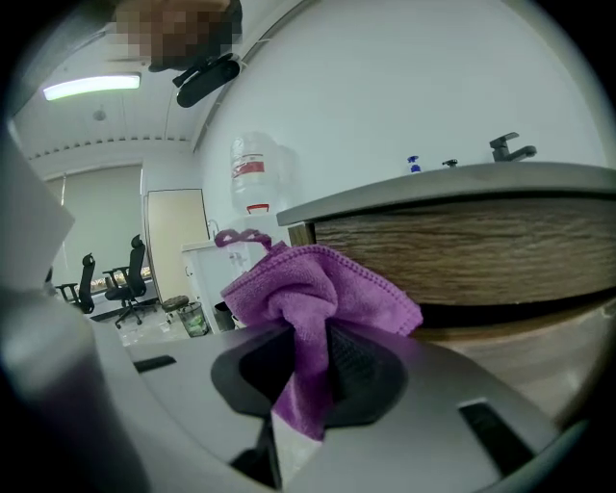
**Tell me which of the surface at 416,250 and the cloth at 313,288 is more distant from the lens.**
cloth at 313,288

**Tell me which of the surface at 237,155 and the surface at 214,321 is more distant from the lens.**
surface at 214,321

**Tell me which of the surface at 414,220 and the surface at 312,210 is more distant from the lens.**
surface at 312,210

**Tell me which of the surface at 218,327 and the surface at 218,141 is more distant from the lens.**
surface at 218,141

